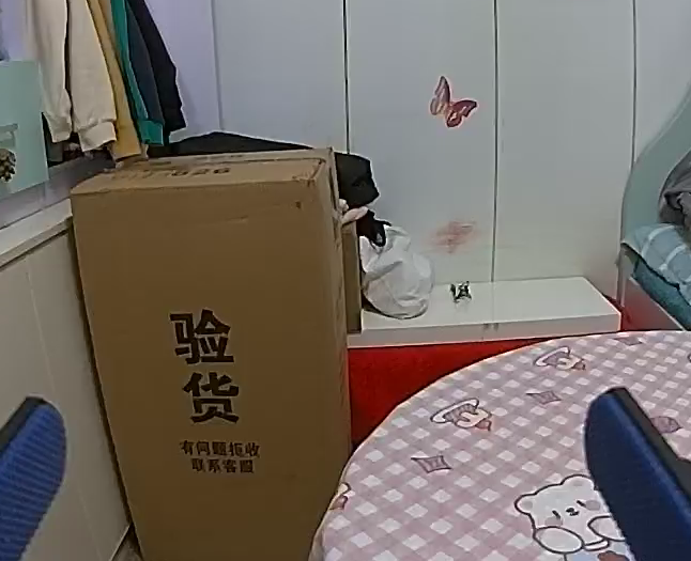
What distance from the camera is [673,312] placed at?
1425 millimetres

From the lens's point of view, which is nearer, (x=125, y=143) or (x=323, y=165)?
(x=323, y=165)

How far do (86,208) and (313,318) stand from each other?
423 millimetres

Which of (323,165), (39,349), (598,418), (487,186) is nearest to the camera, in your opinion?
(598,418)

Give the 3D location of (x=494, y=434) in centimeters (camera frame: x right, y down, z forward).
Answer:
(12.0, 12.5, 51.4)

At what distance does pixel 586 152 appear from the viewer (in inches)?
65.62

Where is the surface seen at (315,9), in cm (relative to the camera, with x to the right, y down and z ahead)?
(-7.5, -69.0, 158.1)

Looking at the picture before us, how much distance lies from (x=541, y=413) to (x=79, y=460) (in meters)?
0.875

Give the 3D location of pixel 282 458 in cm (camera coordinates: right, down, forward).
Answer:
(-11.2, 33.0, 118.0)

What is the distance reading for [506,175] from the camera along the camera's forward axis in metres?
1.699

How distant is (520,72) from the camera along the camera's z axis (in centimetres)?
161.0

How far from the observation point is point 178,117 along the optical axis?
1.398m

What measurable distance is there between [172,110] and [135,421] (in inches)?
26.34

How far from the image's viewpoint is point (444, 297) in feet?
5.492

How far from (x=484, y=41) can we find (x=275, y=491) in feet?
3.896

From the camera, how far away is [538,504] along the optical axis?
1.386 feet

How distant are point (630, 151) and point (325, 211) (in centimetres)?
102.2

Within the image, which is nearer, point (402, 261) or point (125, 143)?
point (125, 143)

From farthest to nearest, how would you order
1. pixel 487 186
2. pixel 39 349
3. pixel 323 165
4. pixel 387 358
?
1. pixel 487 186
2. pixel 387 358
3. pixel 323 165
4. pixel 39 349

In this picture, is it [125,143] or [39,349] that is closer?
[39,349]

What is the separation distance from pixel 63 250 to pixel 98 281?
84 millimetres

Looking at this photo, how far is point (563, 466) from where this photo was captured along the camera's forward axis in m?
0.462

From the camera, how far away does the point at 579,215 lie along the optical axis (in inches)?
67.83
